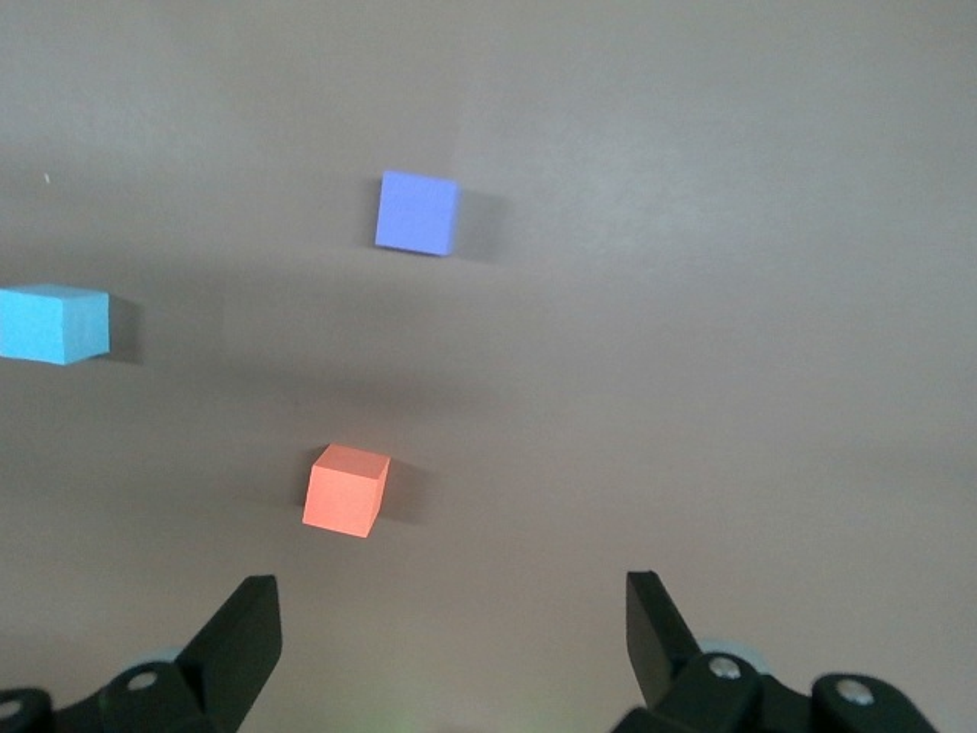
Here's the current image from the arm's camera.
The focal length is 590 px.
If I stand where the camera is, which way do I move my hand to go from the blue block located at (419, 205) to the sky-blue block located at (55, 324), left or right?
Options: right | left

left

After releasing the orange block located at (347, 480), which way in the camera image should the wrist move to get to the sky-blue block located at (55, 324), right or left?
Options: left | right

left

